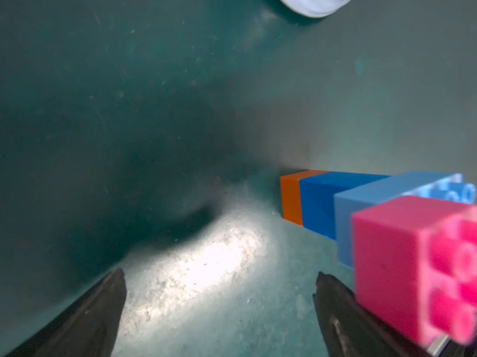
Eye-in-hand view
What side-to-side motion aligns the claw with the orange brick at [290, 180]?
A: left 4.7 centimetres B: right 4.7 centimetres
B: right 4.7 centimetres
what correction lines the end effector up with the pink brick at [421, 241]? horizontal and vertical
A: right 5.2 centimetres / down 5.0 centimetres B: right 5.2 centimetres / up 5.0 centimetres C: left 5.2 centimetres / down 5.0 centimetres D: left 5.2 centimetres / up 5.0 centimetres
B: right 5.2 centimetres / up 5.0 centimetres
Range to the pink brick at [421, 241]?
A: 0.7 centimetres B: 5.2 centimetres C: 1.4 centimetres D: 2.7 centimetres
B: 5.2 centimetres
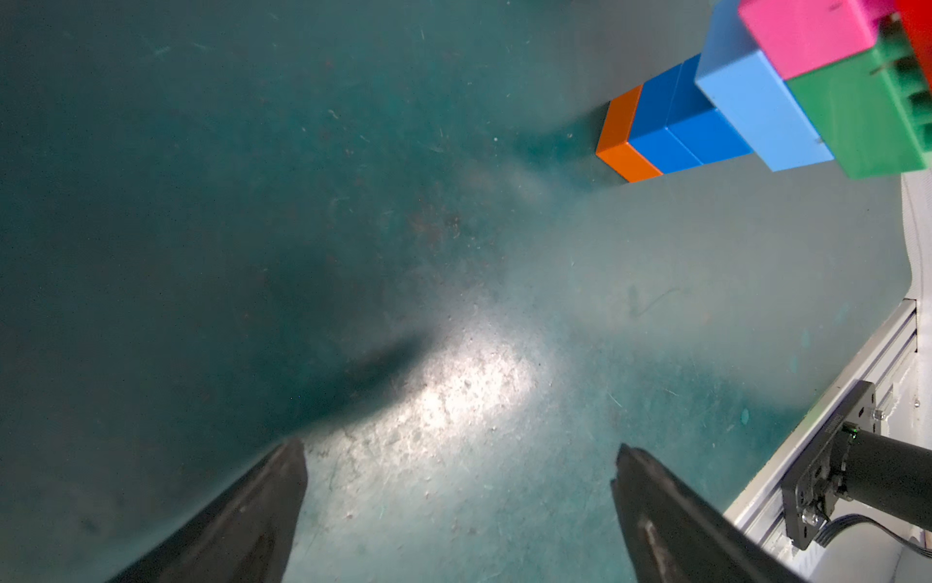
What side-to-side motion aligns the claw with the orange brick at [616, 152]?
A: left 7.7 centimetres B: right 7.7 centimetres
B: right 7.7 centimetres
what correction lines the end effector up with the pink brick at [807, 33]? horizontal and vertical
A: right 8.8 centimetres / down 10.4 centimetres B: right 8.8 centimetres / up 10.4 centimetres C: left 8.8 centimetres / down 10.4 centimetres D: left 8.8 centimetres / up 10.4 centimetres
B: right 8.8 centimetres / up 10.4 centimetres
Range to the orange brick at [616, 152]?
A: 62.0 centimetres B: 25.3 centimetres C: 39.6 centimetres D: 16.2 centimetres
D: 16.2 centimetres
